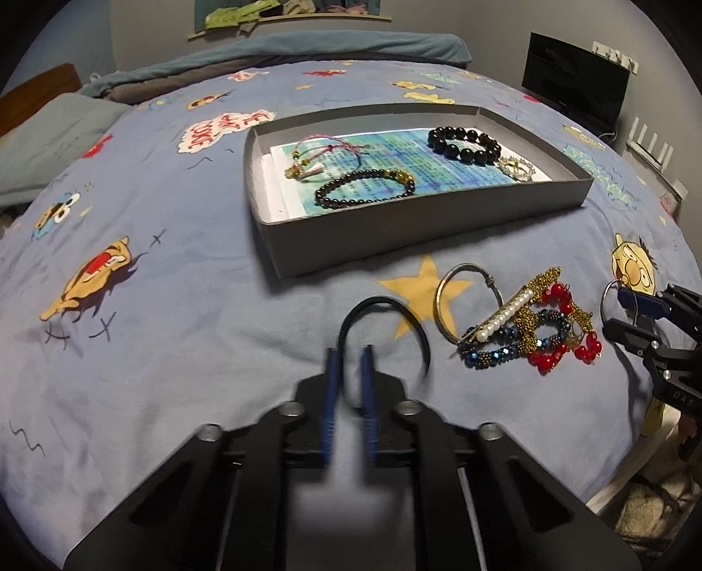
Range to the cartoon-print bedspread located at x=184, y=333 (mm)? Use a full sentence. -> Looking through the camera, the cartoon-print bedspread located at x=184, y=333 is about 119mm away.
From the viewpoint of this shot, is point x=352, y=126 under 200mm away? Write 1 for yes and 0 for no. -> 0
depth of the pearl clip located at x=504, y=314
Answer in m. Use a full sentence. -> The z-distance from the camera to the pearl clip located at x=504, y=314 is 0.132m.
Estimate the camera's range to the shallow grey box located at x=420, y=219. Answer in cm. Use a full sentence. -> Looking through the camera, the shallow grey box located at x=420, y=219 is about 13.7cm away.
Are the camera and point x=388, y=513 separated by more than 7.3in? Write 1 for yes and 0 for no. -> 0
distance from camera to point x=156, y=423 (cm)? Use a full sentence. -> Point x=156, y=423 has a depth from the camera of 9.0cm.
